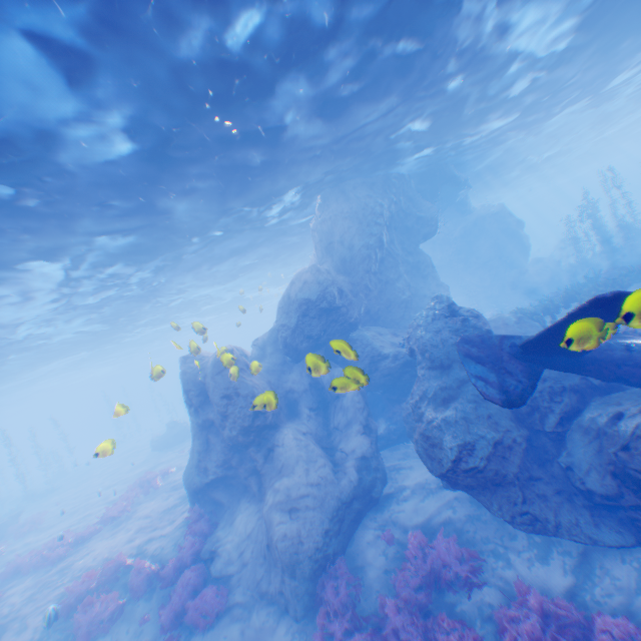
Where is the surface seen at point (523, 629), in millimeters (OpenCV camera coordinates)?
(4257, 6485, 6727)

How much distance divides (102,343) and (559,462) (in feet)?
133

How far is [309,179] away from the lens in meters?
16.2

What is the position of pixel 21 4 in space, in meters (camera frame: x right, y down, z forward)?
(-4.96, -5.24, 5.31)

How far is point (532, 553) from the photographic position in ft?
28.3

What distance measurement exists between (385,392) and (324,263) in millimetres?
7321

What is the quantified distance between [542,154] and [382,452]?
112 ft

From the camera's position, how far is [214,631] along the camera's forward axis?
374 inches

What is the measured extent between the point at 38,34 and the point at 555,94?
77.2ft

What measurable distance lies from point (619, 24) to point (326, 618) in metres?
24.8

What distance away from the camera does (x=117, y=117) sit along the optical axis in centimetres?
816

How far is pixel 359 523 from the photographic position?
35.8 ft

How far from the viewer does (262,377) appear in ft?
45.0

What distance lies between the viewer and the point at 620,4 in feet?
40.0

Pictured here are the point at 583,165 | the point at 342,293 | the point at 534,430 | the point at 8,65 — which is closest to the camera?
the point at 8,65

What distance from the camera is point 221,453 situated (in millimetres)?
12812

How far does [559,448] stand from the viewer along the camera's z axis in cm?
873

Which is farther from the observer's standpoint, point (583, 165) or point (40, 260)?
point (583, 165)

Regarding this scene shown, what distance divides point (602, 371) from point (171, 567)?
14.9 metres

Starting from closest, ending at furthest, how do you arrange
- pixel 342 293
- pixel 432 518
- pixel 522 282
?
pixel 432 518
pixel 342 293
pixel 522 282

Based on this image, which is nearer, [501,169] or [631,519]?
[631,519]

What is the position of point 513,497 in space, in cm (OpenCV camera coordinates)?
(490, 449, 815)

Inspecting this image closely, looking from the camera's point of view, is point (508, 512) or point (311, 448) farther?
point (311, 448)
